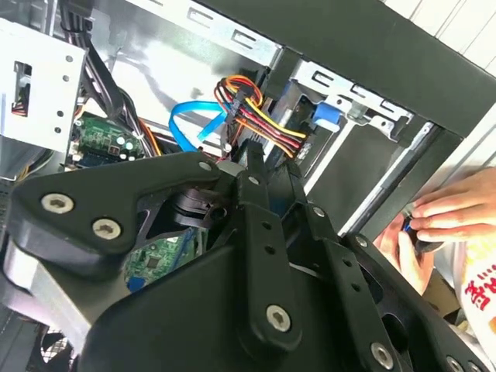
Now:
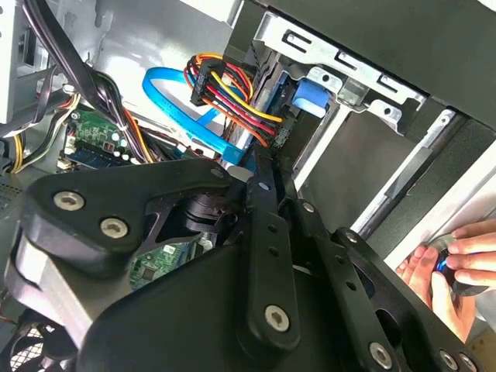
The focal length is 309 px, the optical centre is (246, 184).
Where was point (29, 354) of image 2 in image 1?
[57, 349]
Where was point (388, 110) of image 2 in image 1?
[384, 123]
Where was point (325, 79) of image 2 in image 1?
[338, 102]
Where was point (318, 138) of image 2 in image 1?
[328, 147]
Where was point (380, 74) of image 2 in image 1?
[382, 100]
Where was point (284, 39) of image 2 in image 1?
[313, 78]
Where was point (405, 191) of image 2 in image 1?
[397, 183]
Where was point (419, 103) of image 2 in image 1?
[408, 118]
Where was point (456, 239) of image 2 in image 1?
[417, 207]
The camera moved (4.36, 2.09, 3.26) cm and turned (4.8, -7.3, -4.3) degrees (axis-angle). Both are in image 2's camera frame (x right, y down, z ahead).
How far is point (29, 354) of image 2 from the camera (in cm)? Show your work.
Same point in image 1: (57, 349)
Lens distortion: small
Corrected for the turn = (57, 349) rotated by (-4.8, 7.3, 4.3) degrees = (88, 358)
Disparity in x = 88 − 29 = 59 px
Pixels from centre = 88 − 246 = -158 px
Depth = (focal length × move right − pixels from centre × move ahead) ÷ disparity = (309 × 4.36 − (-158) × 3.26) ÷ 59 = (1347.24 − (-515.08)) ÷ 59 = 1862.32 ÷ 59 = 31.6 cm
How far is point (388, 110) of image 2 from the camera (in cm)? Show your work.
Same point in image 1: (384, 123)
Lens distortion: small
Corrected for the turn = (384, 123) rotated by (-4.8, 7.3, 4.3) degrees = (436, 159)
Disparity in y = 159 − 110 = 49 px
Pixels from centre = 159 − 184 = -25 px
Depth = (focal length × move down − pixels from centre × move ahead) ÷ disparity = (309 × 2.09 − (-25) × 3.26) ÷ 49 = (645.81 − (-81.5)) ÷ 49 = 727.31 ÷ 49 = 14.8 cm
